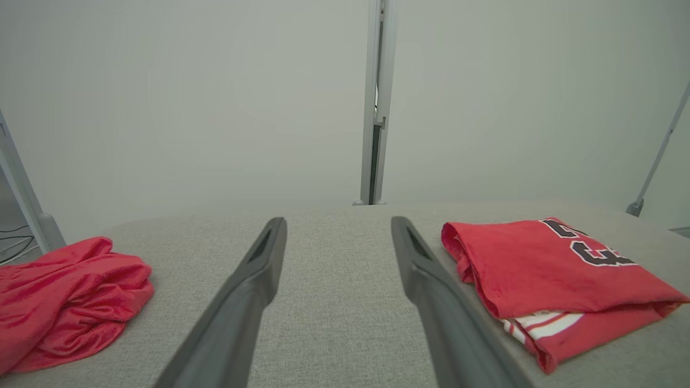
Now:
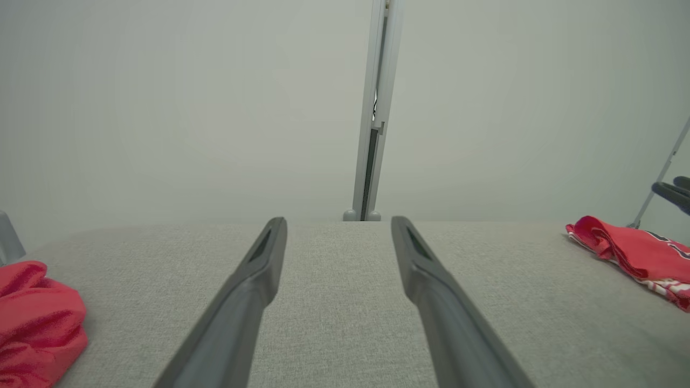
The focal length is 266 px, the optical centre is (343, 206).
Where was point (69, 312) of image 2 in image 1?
[141, 267]
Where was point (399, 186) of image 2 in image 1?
[403, 175]
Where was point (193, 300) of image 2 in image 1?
[231, 262]
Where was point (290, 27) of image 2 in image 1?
[296, 36]
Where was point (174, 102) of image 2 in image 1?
[197, 109]
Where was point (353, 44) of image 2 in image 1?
[354, 48]
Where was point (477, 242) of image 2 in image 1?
[469, 216]
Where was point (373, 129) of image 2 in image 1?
[376, 125]
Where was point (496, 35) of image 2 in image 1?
[485, 30]
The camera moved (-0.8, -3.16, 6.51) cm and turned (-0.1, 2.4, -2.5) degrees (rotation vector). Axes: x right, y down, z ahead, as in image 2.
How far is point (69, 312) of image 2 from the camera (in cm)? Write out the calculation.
Match in image 1: (141, 267)
Lens distortion: too large to triangulate
Depth by eye ~ 20.3 cm
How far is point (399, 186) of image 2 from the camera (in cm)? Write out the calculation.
Match in image 1: (403, 175)
Lens distortion: small
Without the rotation = (403, 175) rotated by (0.1, -2.4, 2.5) degrees = (393, 177)
Disparity in y = 177 - 186 = -9 px, too small to triangulate
Depth by eye ~ 79.3 cm
